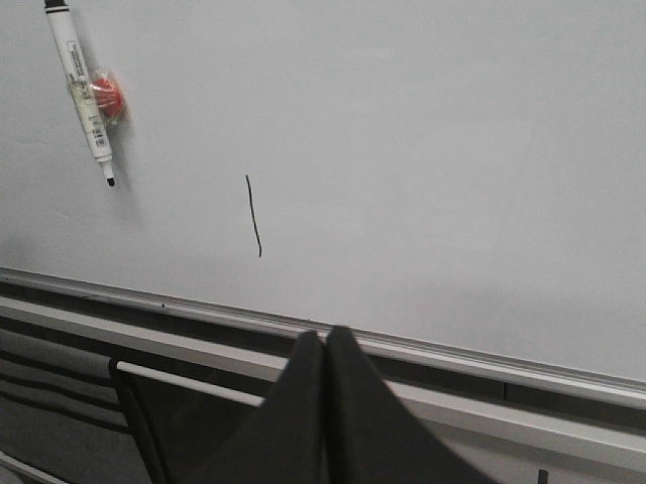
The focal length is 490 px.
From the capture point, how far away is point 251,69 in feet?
1.06

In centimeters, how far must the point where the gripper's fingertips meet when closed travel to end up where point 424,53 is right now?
21.3

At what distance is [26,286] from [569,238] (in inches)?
22.53

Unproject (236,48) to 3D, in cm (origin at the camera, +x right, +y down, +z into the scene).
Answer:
(-5.9, -11.8, 32.2)

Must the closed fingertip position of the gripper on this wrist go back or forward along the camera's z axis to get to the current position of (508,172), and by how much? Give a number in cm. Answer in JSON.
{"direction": "forward", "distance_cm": 16.8}

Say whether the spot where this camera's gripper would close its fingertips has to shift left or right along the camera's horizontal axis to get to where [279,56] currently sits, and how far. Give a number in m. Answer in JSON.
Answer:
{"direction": "left", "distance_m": 0.031}

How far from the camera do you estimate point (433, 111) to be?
288mm

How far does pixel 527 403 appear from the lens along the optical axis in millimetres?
362

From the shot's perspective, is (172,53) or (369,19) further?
(172,53)

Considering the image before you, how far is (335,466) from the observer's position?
84 mm

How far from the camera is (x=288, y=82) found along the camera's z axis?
31.7 cm

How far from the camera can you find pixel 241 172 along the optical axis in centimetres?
36.4

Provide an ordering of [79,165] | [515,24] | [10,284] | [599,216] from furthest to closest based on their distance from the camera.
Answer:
[10,284] → [79,165] → [599,216] → [515,24]

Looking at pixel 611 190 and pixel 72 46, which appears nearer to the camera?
pixel 611 190

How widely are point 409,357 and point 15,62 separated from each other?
0.40 metres

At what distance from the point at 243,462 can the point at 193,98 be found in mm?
325

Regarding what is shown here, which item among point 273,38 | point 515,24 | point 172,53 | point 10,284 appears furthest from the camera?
point 10,284

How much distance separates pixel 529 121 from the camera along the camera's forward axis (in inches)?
10.60

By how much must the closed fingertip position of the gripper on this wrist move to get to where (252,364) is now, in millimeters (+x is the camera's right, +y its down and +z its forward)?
(-69, 90, 335)

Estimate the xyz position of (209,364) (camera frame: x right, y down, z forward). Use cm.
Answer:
(-11.4, 12.9, 48.1)

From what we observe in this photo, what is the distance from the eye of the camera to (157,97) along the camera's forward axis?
36.6 cm

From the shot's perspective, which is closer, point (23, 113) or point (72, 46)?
point (72, 46)

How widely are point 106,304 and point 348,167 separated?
0.34 metres

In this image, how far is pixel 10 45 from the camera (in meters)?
0.41

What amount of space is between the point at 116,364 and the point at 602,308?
0.50 m

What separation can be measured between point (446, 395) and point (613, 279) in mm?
158

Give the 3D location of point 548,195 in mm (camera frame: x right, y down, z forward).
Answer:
(125, -21, 282)
